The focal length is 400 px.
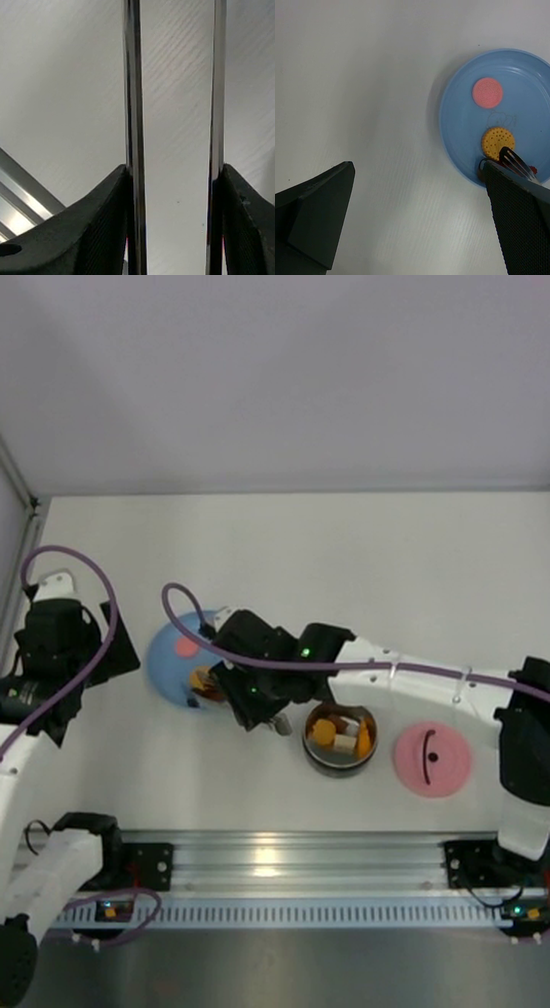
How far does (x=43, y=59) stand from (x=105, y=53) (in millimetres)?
44

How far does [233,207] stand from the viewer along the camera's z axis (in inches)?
4.16

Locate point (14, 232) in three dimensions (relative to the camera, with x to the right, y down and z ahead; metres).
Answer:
(-0.097, 0.075, 0.337)

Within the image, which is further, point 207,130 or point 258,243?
point 207,130

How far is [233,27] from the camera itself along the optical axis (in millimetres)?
236

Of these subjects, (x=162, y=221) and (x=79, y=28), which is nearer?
(x=79, y=28)

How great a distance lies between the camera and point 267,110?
0.249m

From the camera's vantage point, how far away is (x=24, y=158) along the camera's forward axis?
1.020 ft

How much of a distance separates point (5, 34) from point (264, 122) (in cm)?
18.2

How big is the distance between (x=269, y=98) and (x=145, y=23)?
0.091m

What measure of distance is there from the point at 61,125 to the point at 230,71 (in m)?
0.125

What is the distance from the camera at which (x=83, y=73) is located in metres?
0.274

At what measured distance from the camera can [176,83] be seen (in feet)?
0.849

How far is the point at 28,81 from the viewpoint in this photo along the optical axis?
28.7cm

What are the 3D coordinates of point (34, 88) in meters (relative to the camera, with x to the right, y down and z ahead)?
(-0.071, -0.034, 0.288)

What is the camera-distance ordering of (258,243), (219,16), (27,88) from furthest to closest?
(27,88), (219,16), (258,243)

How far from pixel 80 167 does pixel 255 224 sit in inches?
8.76

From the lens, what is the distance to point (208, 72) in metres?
0.250

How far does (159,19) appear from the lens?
0.810ft

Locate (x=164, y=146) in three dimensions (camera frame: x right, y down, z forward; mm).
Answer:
(19, 6, 277)

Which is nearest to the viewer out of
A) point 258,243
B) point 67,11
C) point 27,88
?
point 258,243

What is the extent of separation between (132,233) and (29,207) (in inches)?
8.21

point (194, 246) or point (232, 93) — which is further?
point (194, 246)
